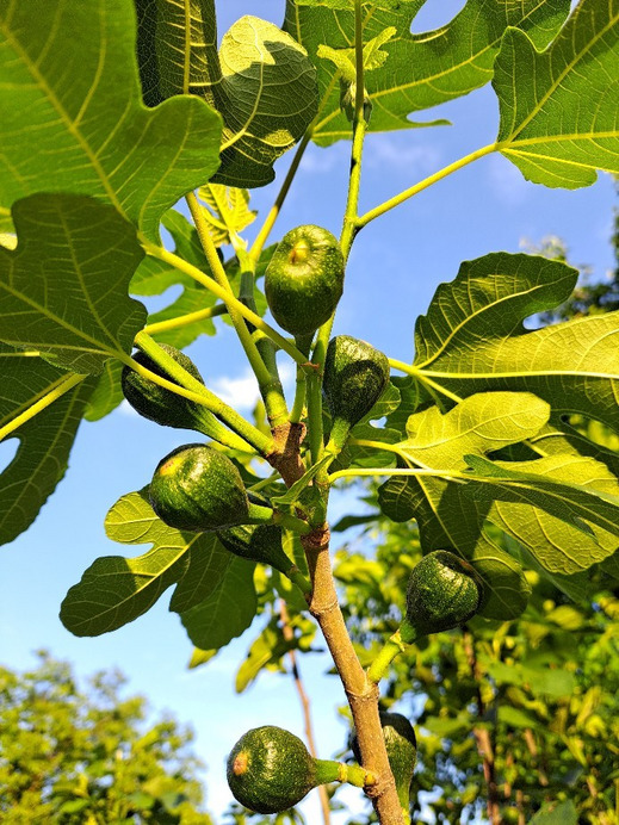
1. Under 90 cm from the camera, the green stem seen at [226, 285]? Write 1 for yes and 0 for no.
1
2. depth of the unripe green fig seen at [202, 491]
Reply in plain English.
Approximately 45.1 cm.
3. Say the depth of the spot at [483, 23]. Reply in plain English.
That's 57.8 cm.
